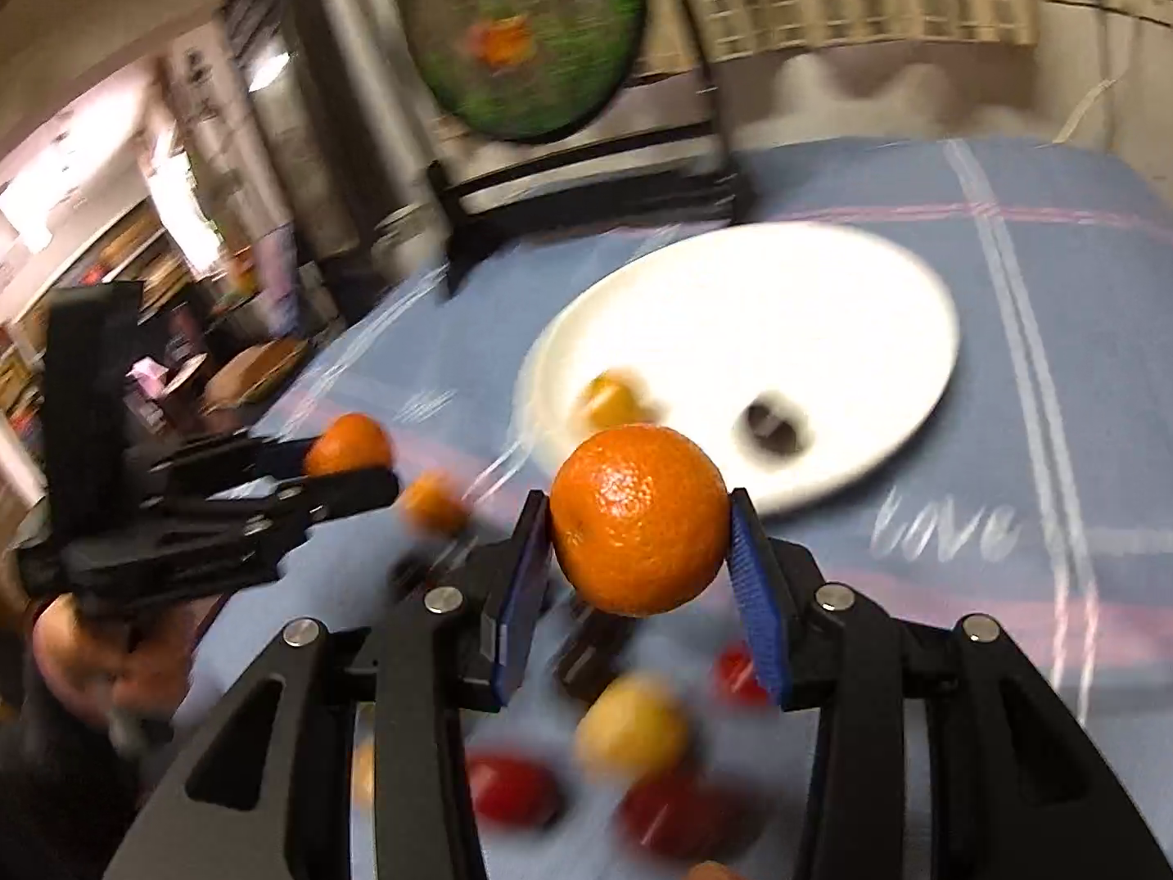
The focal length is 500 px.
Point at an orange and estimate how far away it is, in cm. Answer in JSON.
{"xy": [637, 504], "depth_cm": 10.0}
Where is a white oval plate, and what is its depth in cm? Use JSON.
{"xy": [832, 319], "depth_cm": 30.2}
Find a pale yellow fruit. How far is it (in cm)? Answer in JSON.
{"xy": [632, 733], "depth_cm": 13.5}
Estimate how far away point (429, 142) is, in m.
1.349
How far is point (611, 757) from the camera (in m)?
0.131
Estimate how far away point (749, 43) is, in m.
0.771
